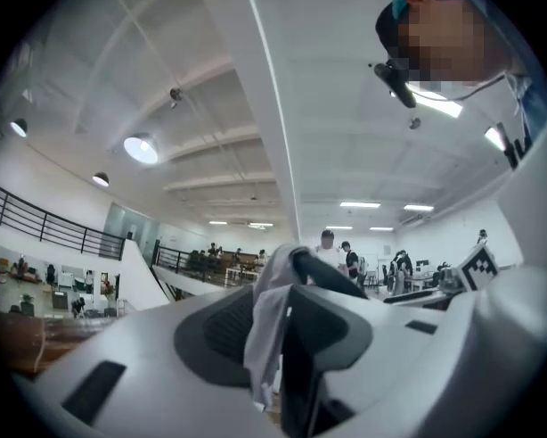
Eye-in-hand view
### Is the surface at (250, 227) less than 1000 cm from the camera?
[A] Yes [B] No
[A]

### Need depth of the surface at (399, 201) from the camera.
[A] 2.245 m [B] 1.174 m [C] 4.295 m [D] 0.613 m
[C]

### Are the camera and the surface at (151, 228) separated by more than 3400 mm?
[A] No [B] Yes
[B]

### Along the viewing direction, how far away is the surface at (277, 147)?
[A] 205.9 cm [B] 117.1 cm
[B]

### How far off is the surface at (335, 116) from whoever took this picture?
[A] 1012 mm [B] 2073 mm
[B]

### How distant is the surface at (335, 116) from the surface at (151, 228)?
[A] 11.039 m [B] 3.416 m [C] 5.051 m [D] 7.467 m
[D]

